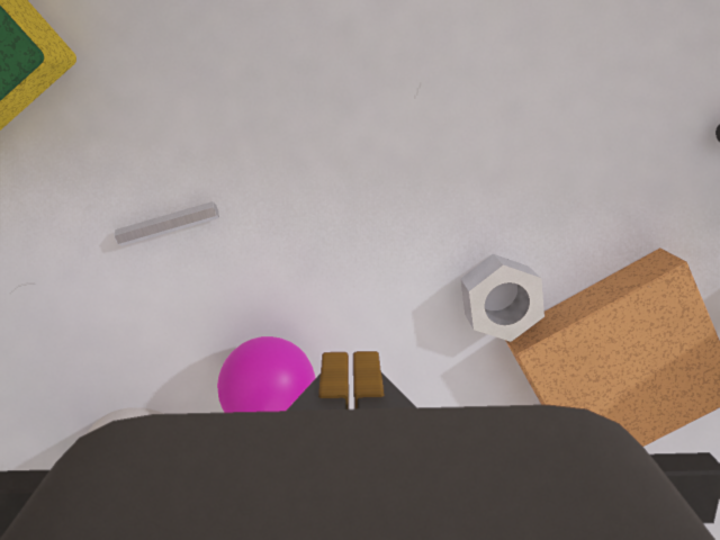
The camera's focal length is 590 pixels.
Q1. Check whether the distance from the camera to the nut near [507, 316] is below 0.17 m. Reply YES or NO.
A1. NO

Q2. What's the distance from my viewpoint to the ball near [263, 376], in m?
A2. 0.240 m

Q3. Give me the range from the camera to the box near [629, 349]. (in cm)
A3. 26.4 cm

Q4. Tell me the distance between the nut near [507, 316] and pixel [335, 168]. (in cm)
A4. 10.3 cm

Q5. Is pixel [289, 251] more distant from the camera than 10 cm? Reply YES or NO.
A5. YES

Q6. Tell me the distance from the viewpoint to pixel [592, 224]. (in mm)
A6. 268 mm

